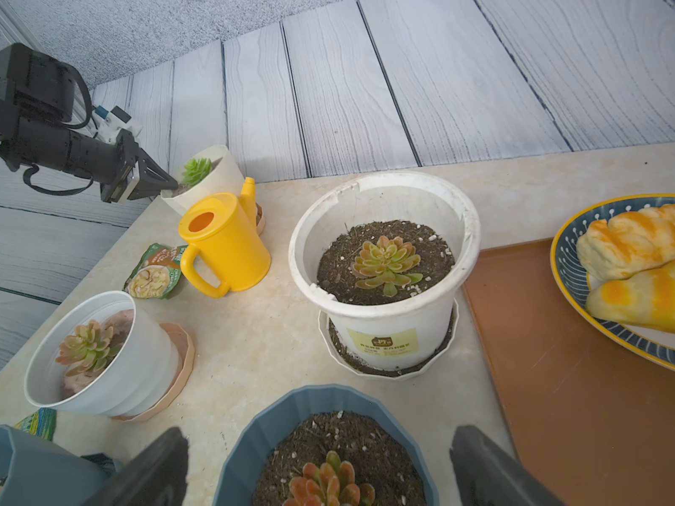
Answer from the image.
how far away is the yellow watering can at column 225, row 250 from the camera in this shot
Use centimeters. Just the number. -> 38.5
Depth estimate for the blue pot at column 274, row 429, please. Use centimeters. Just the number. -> 20.3
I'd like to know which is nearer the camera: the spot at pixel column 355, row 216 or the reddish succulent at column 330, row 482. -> reddish succulent at column 330, row 482
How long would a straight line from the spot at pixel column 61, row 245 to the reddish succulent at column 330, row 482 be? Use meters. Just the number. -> 0.789
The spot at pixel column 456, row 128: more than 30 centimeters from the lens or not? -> Yes.
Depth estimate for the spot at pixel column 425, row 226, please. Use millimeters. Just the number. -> 310
